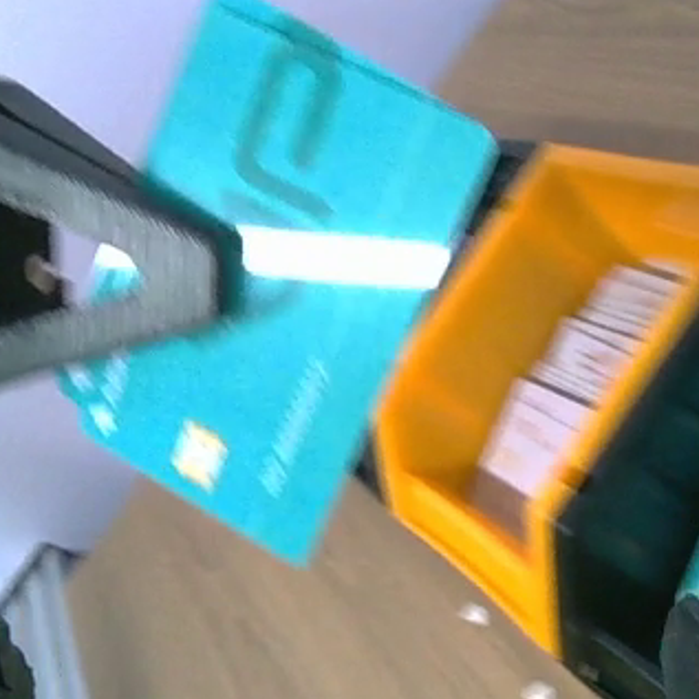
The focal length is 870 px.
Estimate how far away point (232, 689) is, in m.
0.481
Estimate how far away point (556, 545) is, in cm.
28.3
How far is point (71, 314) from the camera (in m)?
0.152
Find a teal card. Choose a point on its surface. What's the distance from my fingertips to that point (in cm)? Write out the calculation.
Where the fingertips would meet: at (349, 659), depth ~ 9.6 cm
Teal card: at (345, 177), depth ~ 13.9 cm
Ahead = object depth - fingertip depth = 13.9 - 9.6 = 4.3 cm
Right of the fingertips ~ -0.1 cm
Down from the fingertips ~ -6.3 cm
Distance = sqrt(ahead**2 + right**2 + down**2) = sqrt(4.3**2 + (-0.1)**2 + (-6.3)**2) = 7.6 cm
